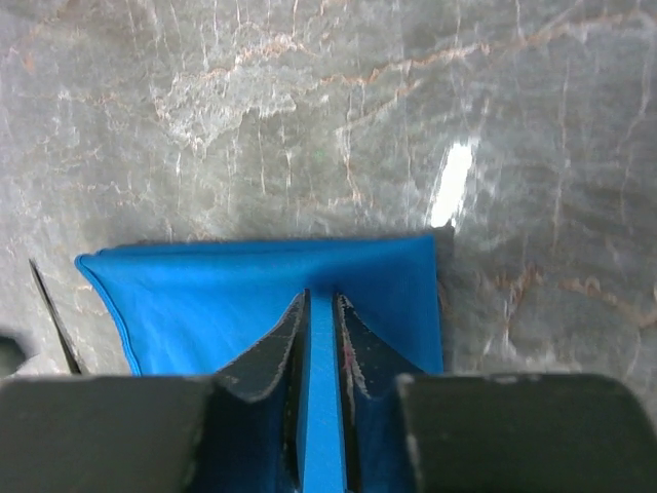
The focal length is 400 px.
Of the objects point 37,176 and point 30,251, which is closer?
point 37,176

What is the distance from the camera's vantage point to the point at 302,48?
145 millimetres

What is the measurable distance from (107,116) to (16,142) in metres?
0.17

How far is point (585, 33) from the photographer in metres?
0.10

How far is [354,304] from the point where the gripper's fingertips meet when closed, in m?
0.01

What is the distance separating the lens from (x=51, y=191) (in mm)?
326

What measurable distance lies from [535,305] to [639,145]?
0.05 m

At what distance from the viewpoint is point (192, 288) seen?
20.7cm

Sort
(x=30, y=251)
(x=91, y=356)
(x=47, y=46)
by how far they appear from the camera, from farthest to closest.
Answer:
(x=30, y=251), (x=91, y=356), (x=47, y=46)

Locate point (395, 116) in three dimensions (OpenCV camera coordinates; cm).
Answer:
(2.2, -4.2, 13.0)

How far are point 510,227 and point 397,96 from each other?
0.05m

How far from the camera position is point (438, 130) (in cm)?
12.2

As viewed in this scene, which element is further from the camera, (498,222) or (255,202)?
(255,202)

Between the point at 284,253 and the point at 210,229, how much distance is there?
0.06 meters

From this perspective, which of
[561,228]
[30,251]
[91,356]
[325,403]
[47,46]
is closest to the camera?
[561,228]

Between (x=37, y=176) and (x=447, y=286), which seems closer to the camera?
(x=447, y=286)

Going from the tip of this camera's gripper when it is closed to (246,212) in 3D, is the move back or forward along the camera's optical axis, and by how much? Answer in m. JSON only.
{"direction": "forward", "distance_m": 0.035}

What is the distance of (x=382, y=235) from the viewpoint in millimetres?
143

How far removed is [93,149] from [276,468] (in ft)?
0.88

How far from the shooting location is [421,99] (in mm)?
123

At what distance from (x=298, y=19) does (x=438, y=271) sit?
10.3cm

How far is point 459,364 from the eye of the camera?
0.14 m

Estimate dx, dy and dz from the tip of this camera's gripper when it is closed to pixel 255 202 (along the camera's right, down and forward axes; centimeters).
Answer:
(-3.0, -4.1, 3.0)

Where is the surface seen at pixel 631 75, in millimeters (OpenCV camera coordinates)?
(71, -40, 92)

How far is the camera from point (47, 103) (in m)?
0.29

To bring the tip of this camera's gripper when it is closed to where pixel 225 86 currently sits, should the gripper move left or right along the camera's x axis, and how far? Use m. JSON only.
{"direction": "left", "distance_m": 0.042}

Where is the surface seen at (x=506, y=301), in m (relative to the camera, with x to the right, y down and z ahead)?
(0.055, 0.016, 0.122)
